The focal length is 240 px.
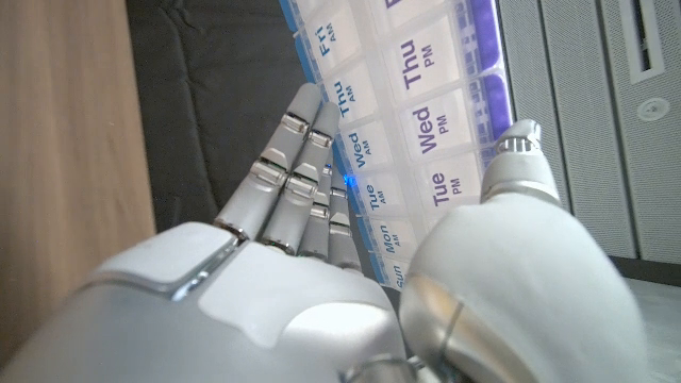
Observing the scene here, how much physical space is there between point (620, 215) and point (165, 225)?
166.5cm

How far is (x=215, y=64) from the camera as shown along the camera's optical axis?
1.452 feet

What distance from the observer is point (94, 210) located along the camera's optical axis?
27.6cm

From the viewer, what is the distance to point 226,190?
0.44 m

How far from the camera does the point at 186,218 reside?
16.76 inches

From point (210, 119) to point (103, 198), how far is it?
0.672ft

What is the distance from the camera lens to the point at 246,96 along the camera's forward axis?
0.46 m

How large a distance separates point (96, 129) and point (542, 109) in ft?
5.13

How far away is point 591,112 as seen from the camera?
1.02 m

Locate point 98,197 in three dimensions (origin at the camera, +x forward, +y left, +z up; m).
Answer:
(0.285, 0.297, 0.003)

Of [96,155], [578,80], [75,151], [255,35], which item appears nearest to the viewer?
[75,151]

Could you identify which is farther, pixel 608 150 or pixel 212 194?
pixel 608 150

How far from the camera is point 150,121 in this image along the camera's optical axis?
1.354 feet

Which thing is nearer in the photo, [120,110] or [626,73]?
[120,110]

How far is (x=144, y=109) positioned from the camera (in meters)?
0.41

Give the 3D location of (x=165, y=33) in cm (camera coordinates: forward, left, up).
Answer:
(42.1, 31.9, 27.4)

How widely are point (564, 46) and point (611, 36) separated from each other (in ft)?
0.49

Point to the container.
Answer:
[427, 138]
